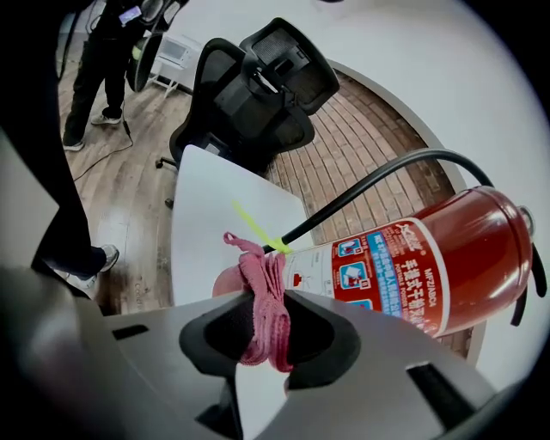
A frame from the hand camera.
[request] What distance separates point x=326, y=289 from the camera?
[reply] 9.5 cm
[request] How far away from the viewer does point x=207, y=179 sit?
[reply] 29.6 cm
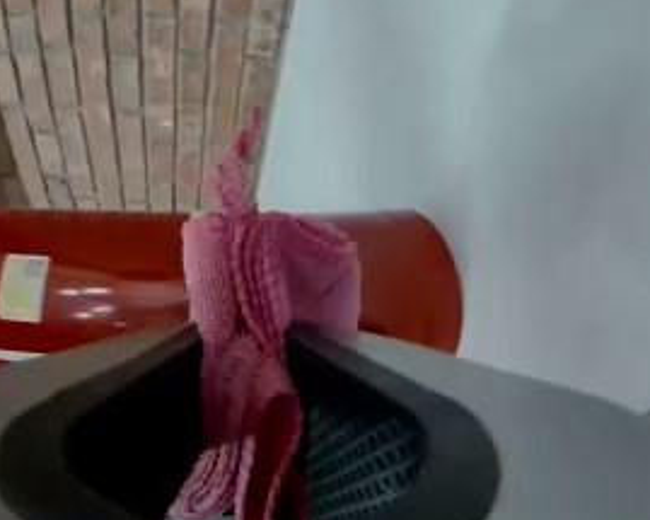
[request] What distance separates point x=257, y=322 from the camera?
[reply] 10.7 cm
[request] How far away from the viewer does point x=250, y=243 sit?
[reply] 10.3 cm
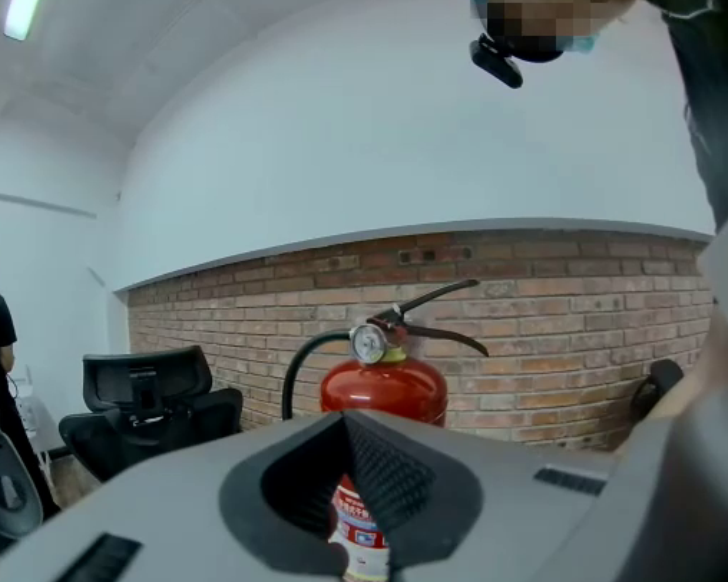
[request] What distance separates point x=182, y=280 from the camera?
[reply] 102.7 cm
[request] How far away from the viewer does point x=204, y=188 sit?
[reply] 80.4 cm
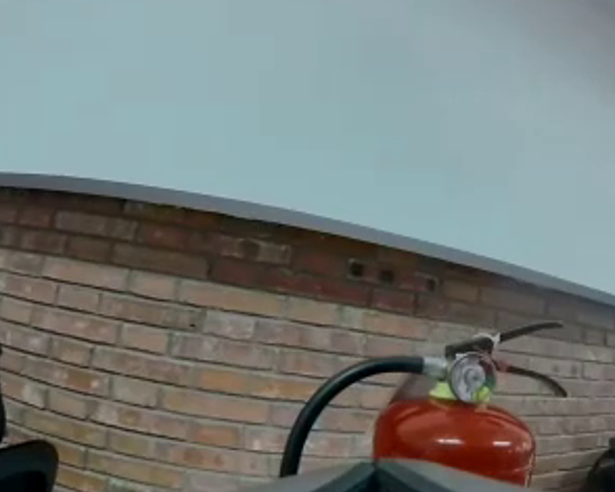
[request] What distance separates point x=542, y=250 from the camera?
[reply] 63.9 cm
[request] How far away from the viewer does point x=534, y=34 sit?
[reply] 88.6 cm
